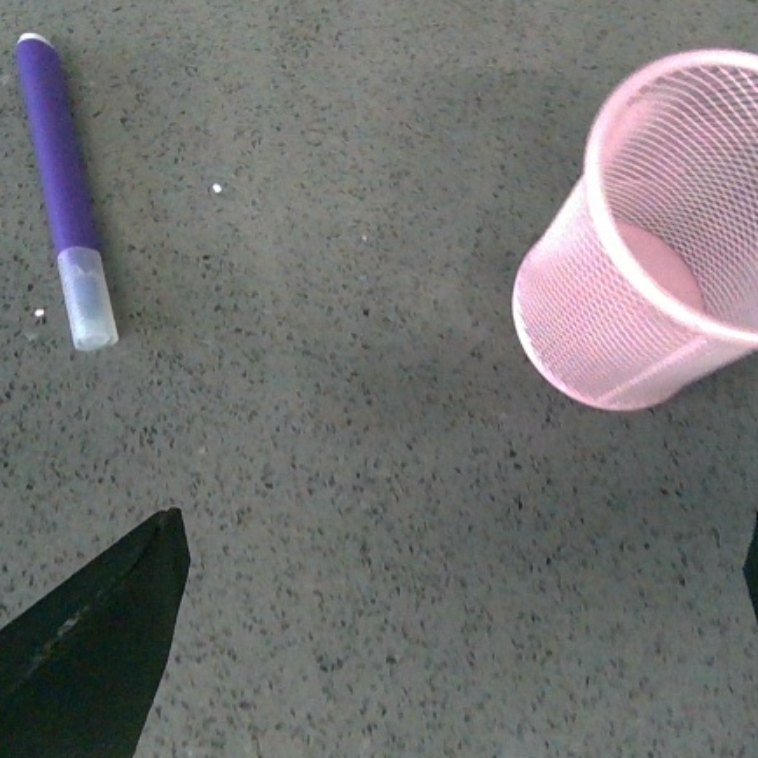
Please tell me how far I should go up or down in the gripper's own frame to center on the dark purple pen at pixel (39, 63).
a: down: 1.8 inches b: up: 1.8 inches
b
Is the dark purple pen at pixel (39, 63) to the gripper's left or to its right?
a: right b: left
b
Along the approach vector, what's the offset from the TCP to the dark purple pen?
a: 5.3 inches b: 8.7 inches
b
